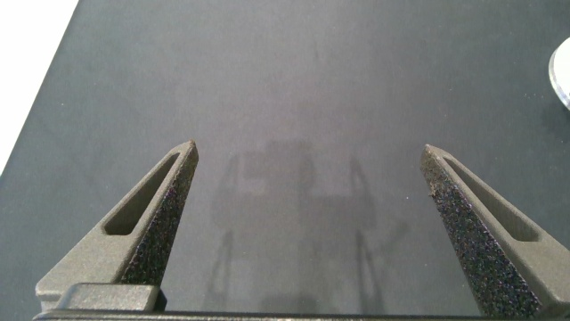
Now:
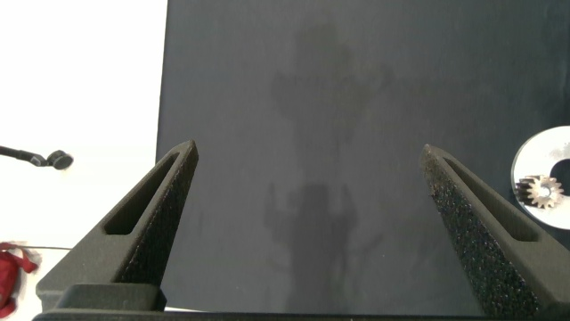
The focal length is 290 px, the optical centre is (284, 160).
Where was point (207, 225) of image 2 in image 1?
[106, 169]
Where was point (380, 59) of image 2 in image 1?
out of view
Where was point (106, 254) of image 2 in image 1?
on the gripper
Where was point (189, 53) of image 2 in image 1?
out of view
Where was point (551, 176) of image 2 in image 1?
out of view
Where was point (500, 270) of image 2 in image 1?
on the gripper
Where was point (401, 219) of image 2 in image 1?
[422, 142]
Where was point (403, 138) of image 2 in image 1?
[402, 46]
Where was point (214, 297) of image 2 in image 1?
hidden
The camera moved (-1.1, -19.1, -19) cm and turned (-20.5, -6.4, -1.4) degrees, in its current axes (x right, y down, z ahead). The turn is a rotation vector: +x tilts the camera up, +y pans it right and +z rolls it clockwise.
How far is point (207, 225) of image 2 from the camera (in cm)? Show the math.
In image 1: (106, 169)
Lens distortion: small
With the camera's turn undone = (106, 169) rotated by (20.5, 6.4, 1.4) degrees = (141, 60)
Shift in y = 60 − 225 = -165 px
Pixels from centre = 60 − 160 = -100 px
Depth = (focal length × move down − pixels from centre × move ahead) ÷ shift = (290 × (-19.1) − (-100) × (-19)) ÷ (-165) = (-5539 − 1900) ÷ (-165) = -7439 ÷ (-165) = 45.1 cm
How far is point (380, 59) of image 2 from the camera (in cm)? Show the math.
In image 1: out of view, so can't triangulate
Estimated depth ≈ 44.0 cm
